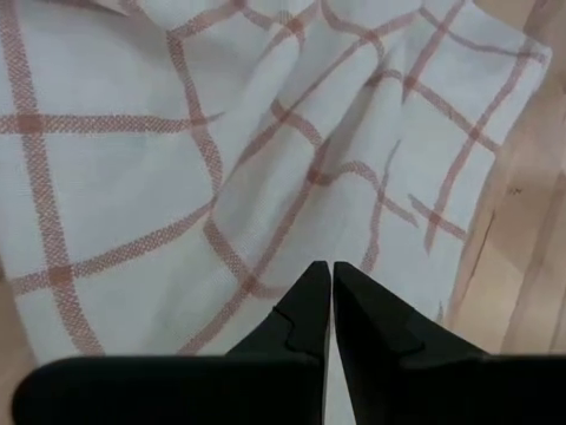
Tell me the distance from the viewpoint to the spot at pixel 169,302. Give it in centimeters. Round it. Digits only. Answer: 18
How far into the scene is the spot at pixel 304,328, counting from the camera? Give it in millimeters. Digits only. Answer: 66
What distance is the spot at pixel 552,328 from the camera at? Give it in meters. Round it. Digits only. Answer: 0.27
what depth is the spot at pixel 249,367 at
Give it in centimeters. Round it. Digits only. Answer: 3
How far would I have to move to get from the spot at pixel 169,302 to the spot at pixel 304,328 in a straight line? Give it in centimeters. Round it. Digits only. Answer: 12
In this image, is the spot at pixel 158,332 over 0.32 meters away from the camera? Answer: no
